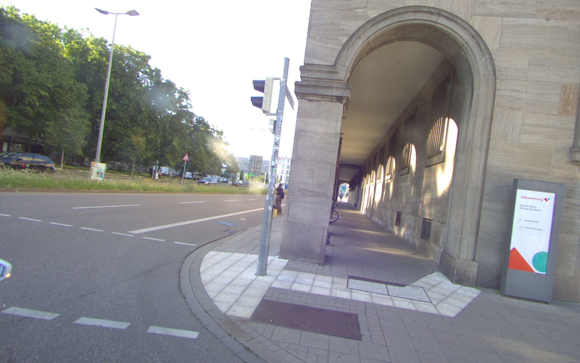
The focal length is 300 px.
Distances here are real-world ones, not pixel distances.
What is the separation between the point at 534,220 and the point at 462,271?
1413mm

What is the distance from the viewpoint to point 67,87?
29600mm

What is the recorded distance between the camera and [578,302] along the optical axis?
5.15 m

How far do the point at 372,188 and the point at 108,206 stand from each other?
1699 centimetres

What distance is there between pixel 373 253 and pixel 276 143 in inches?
160

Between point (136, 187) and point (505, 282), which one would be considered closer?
point (505, 282)

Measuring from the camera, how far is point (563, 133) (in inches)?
208

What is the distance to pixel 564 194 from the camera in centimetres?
491

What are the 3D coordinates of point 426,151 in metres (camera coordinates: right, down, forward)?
(4.03, -1.08, 8.87)

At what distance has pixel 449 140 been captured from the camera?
7138mm

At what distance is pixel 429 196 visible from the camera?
8.15 m

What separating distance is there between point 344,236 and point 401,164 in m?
4.15

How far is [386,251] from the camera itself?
781 centimetres

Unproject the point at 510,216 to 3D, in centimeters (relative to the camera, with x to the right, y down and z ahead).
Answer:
(397, 46, 538)

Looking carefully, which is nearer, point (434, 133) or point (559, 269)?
point (559, 269)

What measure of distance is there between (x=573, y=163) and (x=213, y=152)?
7091 centimetres

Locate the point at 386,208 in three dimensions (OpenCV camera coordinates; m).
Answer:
(4.74, 0.89, 14.85)

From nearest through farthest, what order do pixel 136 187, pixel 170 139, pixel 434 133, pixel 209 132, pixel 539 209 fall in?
pixel 539 209 → pixel 434 133 → pixel 136 187 → pixel 170 139 → pixel 209 132

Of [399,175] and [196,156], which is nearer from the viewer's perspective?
[399,175]

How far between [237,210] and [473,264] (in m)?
12.0

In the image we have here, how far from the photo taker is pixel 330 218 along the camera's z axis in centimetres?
586

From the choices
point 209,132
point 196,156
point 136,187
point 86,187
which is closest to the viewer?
point 86,187

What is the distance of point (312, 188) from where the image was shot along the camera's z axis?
19.4 ft
